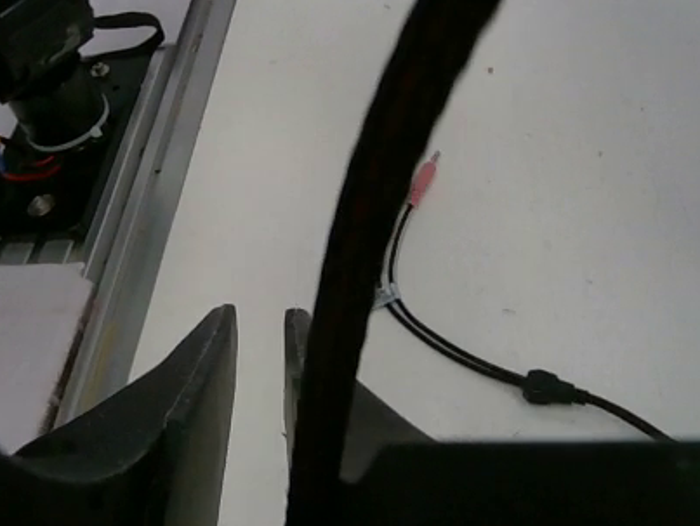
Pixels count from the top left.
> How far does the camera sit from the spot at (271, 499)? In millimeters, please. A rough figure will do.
about 316mm
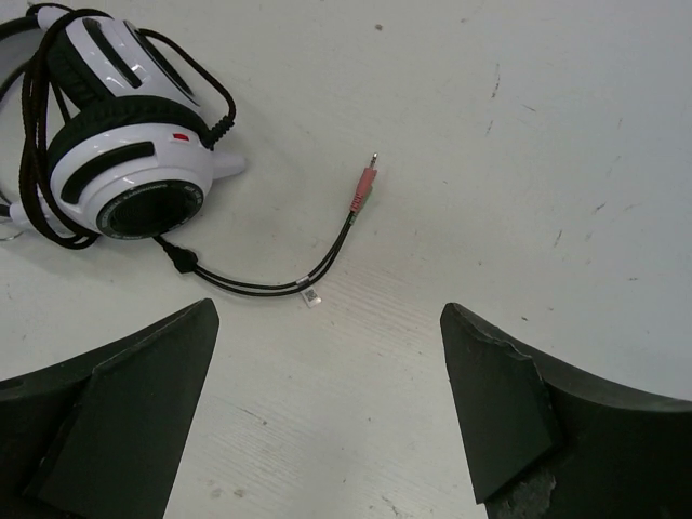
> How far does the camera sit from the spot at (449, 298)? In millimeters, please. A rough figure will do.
about 312mm
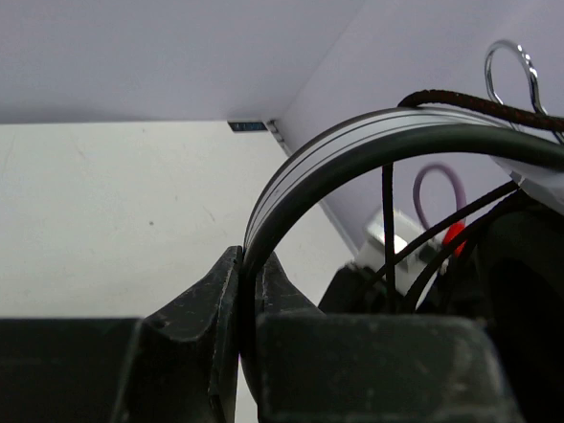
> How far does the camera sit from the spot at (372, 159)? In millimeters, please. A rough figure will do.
about 96mm
